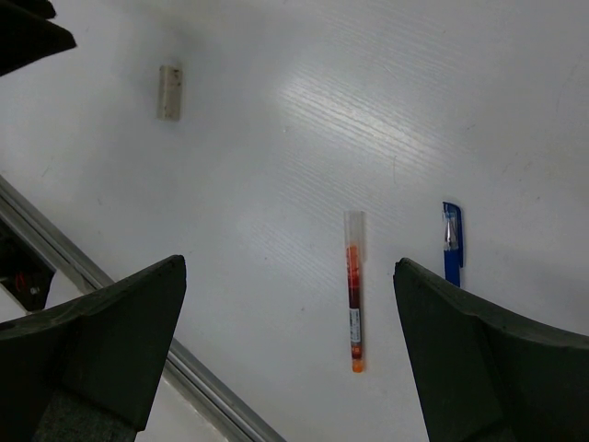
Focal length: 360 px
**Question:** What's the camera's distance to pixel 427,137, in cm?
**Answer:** 27.3 centimetres

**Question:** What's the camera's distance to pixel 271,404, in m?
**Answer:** 0.370 metres

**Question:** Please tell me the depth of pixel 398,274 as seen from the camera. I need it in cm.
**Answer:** 14.3 centimetres

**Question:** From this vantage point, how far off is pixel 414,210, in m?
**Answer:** 0.282 metres

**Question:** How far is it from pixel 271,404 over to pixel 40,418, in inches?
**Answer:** 13.3 inches

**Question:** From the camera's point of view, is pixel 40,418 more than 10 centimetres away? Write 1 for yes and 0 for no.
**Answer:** 0

